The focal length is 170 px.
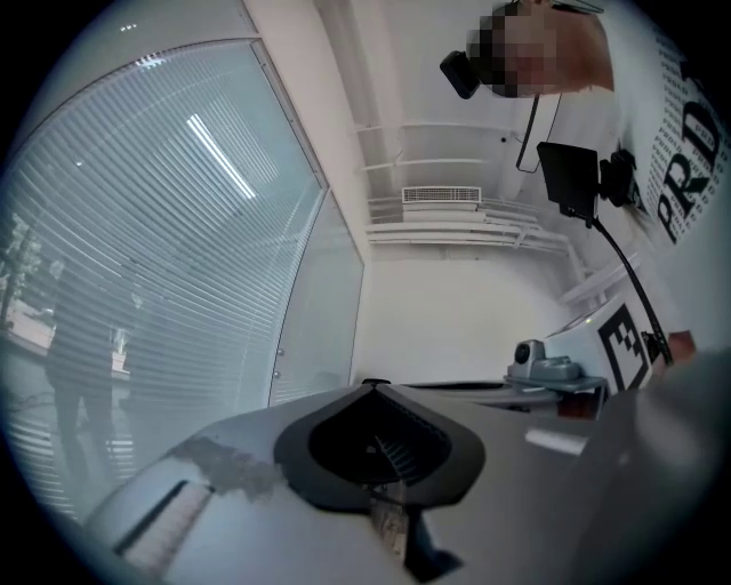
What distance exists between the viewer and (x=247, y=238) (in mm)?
632

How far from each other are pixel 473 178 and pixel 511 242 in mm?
1067

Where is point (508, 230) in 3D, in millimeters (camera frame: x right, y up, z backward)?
(1901, 869, -1880)

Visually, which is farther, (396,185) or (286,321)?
(396,185)

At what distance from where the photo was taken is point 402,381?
6.345 feet

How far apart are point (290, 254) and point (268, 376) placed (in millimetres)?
663

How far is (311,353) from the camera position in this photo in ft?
3.69

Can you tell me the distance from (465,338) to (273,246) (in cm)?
225.3

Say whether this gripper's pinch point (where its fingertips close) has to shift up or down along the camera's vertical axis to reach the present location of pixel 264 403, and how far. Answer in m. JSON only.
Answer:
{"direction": "down", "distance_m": 0.483}

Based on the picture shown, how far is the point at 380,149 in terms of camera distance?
74.87 inches

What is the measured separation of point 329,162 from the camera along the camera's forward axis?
124.3 centimetres

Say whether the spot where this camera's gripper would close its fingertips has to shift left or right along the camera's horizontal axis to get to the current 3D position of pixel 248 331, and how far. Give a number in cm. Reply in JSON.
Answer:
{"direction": "left", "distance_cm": 52.7}

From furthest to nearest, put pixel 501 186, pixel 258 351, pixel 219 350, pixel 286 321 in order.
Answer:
pixel 501 186
pixel 286 321
pixel 258 351
pixel 219 350

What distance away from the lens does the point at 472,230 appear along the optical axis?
6.747 feet

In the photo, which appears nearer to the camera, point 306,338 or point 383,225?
point 306,338

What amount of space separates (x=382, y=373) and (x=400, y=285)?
1214 mm

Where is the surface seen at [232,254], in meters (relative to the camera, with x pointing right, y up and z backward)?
(-0.535, 0.158, -0.567)

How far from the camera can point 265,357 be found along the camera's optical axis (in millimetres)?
734

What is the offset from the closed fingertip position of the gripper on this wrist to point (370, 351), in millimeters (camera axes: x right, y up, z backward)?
(20, -671, -2006)

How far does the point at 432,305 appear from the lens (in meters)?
2.24

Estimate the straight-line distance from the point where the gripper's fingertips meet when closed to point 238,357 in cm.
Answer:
74.8

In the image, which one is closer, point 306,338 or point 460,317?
point 306,338

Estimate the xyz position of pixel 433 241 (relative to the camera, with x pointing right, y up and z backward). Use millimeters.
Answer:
(909, 737, -2272)

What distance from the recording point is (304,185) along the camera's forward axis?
990 millimetres

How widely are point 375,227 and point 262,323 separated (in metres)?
1.88

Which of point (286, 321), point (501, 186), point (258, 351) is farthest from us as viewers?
point (501, 186)

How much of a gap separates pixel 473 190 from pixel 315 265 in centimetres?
202.8
